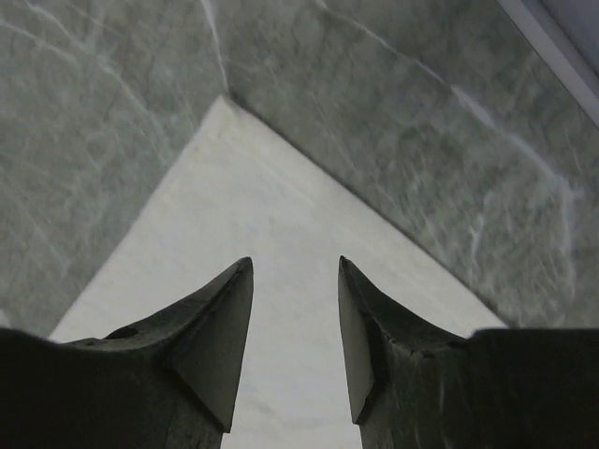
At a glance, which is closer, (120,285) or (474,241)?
(474,241)

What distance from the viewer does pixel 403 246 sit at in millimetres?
233

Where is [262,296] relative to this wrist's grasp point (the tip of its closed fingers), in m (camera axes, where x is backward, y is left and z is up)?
(-0.102, 0.025, -0.032)

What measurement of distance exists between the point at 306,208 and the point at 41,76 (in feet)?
0.555

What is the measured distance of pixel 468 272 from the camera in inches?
9.36

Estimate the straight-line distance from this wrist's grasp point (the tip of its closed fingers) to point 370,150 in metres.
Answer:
0.097

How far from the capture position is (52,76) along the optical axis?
206 mm

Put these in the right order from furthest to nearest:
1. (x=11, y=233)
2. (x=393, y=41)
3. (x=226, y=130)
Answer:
(x=11, y=233) → (x=226, y=130) → (x=393, y=41)

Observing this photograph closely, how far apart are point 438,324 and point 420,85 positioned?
0.514ft

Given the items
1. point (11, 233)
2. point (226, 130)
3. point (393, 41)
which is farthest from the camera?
point (11, 233)

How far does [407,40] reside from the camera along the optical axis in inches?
7.50

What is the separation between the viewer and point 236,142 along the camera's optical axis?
21.5 cm

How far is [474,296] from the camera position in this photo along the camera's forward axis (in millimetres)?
243

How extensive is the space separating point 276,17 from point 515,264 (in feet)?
0.672

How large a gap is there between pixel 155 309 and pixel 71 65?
0.532 feet

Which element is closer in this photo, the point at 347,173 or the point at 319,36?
the point at 319,36

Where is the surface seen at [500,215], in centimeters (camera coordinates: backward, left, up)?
(-22.3, -11.8, 0.4)

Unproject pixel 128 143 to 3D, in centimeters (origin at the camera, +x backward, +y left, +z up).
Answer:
(-21.8, 10.7, 4.7)

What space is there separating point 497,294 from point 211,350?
215 mm

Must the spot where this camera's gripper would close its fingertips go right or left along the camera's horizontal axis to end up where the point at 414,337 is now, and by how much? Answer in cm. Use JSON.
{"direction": "right", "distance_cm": 2.7}

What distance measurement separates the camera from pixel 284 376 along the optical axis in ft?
0.902

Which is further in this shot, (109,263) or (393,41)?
(109,263)

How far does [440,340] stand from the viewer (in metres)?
0.069

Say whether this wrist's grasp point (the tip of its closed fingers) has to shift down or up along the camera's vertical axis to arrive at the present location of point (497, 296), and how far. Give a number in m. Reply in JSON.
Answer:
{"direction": "down", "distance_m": 0.030}

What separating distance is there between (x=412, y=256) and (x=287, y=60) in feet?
0.456

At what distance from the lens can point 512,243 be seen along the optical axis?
22.9 cm

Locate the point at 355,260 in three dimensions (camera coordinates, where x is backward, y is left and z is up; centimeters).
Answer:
(-23.8, -3.1, -2.5)
